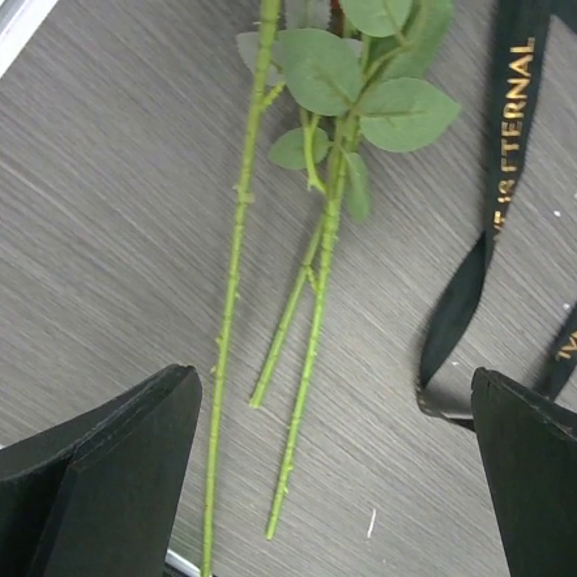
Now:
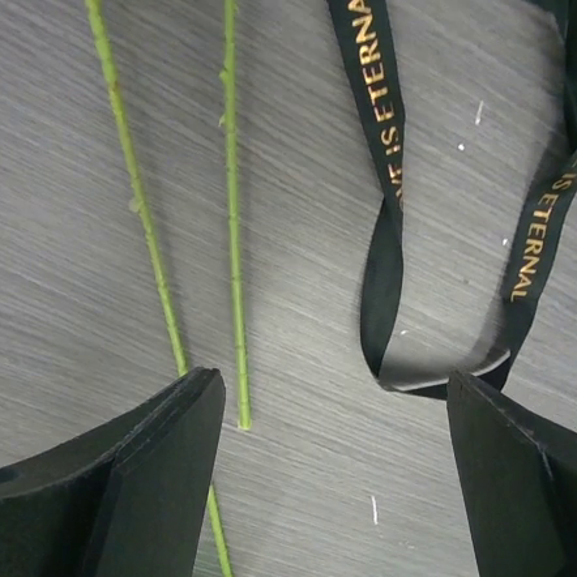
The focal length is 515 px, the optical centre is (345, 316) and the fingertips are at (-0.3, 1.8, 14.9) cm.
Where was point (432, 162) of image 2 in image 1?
[529, 219]
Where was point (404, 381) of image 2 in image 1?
[439, 408]
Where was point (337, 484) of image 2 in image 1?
[346, 491]
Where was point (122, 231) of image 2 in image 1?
[233, 199]
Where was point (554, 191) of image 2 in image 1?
out of view
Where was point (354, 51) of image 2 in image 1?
[501, 104]
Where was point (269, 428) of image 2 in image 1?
[303, 422]
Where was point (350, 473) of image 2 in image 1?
[362, 482]
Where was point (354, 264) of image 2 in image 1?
[433, 289]
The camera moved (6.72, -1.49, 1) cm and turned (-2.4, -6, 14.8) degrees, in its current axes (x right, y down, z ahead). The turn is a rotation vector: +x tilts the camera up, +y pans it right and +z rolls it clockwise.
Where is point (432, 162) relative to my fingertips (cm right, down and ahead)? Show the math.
Same point in image 1: (529, 219)
Lens distortion: small
With the camera's turn undone = (529, 219) rotated by (2.4, 6, -14.8) degrees = (558, 139)
Parallax in x = 558 − 432 = 126 px
Pixels from centre = 558 − 345 = 213 px
Depth = (focal length × move right − pixels from centre × move ahead) / parallax = (515 × 6.72 − 213 × 1) / 126 = (3460.8 − 213) / 126 = 3247.8 / 126 = 25.8 cm
Right of the camera = (x − centre x) × depth / focal length = (432 − 345) × 25.8 / 515 = 4.4 cm
Down from the camera = (y − centre y) × depth / focal length = (162 − 316) × 25.8 / 515 = -7.7 cm
Offset = (right, down, depth) − fingertips = (4.4, -7.7, 25.8) − (-0.3, 1.8, 14.9) = (4.7, -9.5, 10.9) cm
Between the fingers? no
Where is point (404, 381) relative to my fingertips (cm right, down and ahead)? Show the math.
Same point in image 1: (439, 408)
Lens distortion: small
With the camera's turn undone = (439, 408) rotated by (2.4, 6, -14.8) degrees = (513, 354)
Parallax in x = 513 − 404 = 109 px
Pixels from centre = 513 − 345 = 168 px
Depth = (focal length × move right − pixels from centre × move ahead) / parallax = (515 × 6.72 − 168 × 1) / 109 = (3460.8 − 168) / 109 = 3292.8 / 109 = 30.2 cm
Right of the camera = (x − centre x) × depth / focal length = (404 − 345) × 30.2 / 515 = 3.5 cm
Down from the camera = (y − centre y) × depth / focal length = (381 − 316) × 30.2 / 515 = 3.8 cm
Offset = (right, down, depth) − fingertips = (3.5, 3.8, 30.2) − (-0.3, 1.8, 14.9) = (3.8, 2.0, 15.3) cm
Between the fingers? no
